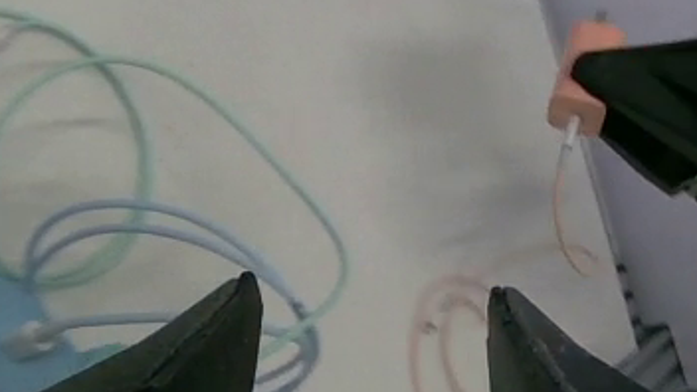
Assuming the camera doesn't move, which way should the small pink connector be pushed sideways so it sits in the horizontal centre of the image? left
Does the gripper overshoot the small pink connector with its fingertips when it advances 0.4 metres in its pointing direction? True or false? true
